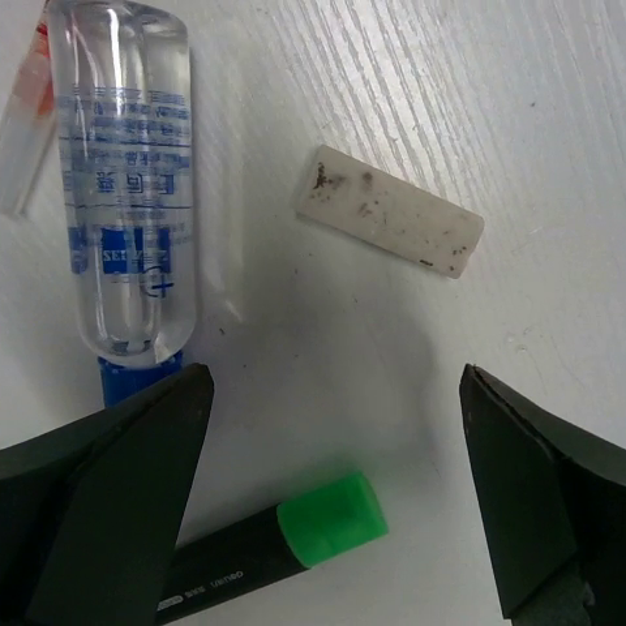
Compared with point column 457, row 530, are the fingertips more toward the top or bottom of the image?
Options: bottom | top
top
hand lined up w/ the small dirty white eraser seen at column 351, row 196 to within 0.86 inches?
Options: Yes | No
No
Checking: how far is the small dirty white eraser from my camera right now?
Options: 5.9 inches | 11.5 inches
5.9 inches
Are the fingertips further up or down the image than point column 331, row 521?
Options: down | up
up
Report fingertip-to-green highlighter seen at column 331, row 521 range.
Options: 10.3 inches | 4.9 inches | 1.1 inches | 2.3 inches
2.3 inches
